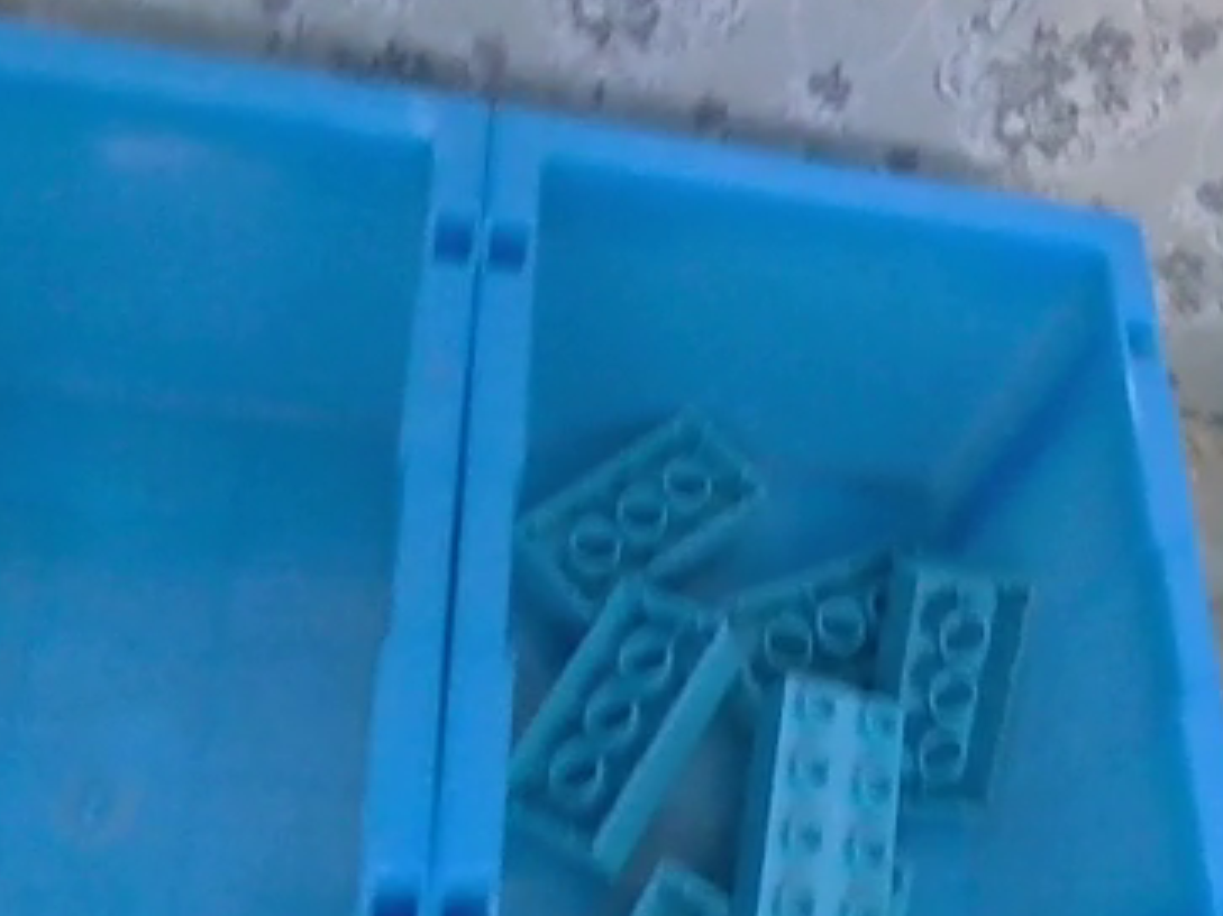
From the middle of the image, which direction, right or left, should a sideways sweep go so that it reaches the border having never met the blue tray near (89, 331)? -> Right.
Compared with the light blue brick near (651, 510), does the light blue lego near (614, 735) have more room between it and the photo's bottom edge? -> No.
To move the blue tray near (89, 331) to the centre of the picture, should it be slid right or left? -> Right.
